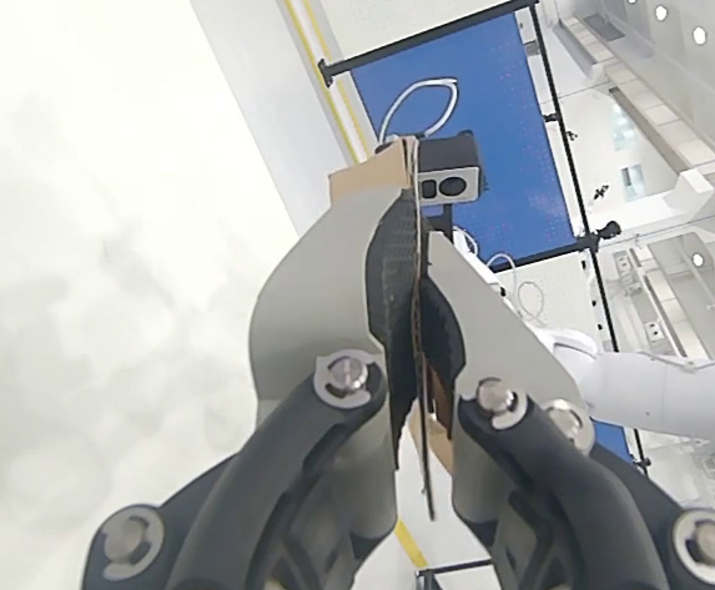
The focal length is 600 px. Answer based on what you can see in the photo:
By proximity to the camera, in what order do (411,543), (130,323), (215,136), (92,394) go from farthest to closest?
(411,543), (215,136), (130,323), (92,394)

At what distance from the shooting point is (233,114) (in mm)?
740

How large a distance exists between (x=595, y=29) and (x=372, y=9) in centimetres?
556.5

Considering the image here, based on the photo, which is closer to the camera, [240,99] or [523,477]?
[523,477]

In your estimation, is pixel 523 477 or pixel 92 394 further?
pixel 92 394

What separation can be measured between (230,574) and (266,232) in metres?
0.705

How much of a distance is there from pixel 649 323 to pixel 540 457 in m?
6.616

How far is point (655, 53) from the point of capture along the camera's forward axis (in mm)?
6867

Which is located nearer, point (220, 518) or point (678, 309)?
point (220, 518)

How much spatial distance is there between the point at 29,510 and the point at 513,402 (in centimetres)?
36.6

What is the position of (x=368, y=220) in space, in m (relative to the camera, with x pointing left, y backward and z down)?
(-0.002, -0.122, -0.015)

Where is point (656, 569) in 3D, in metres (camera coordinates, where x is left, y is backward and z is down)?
(-0.032, -0.063, 0.030)

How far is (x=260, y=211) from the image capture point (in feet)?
2.458

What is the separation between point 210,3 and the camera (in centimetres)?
214.2

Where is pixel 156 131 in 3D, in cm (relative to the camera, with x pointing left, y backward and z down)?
(19.0, -57.4, -15.5)

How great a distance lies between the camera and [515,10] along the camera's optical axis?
2827mm

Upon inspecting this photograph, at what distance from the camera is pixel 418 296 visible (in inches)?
4.74

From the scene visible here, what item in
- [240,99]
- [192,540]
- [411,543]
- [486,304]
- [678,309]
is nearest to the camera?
[192,540]

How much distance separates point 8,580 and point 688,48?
7910 millimetres

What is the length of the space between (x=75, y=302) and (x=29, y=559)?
16.3cm

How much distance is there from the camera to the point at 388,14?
2987 millimetres

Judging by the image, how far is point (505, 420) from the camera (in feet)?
0.280

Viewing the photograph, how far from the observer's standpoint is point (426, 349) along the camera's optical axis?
11.9 centimetres
